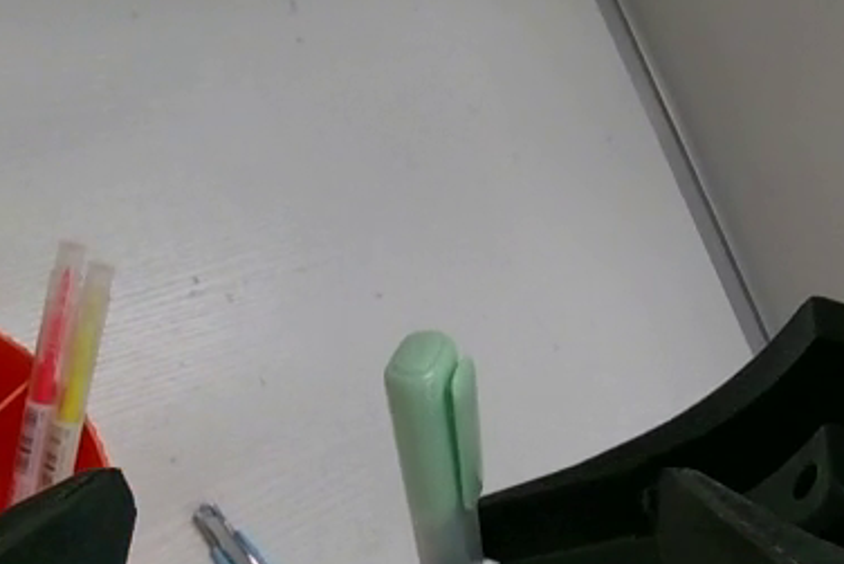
Which of the pale green pen at (432, 394) or the yellow pen at (77, 367) does not have the other one to its right, from the camera's view? the pale green pen
Which side of the pale green pen at (432, 394) needs a block so the yellow pen at (77, 367) can't slide sideways into it, right or left, from the camera's view? left
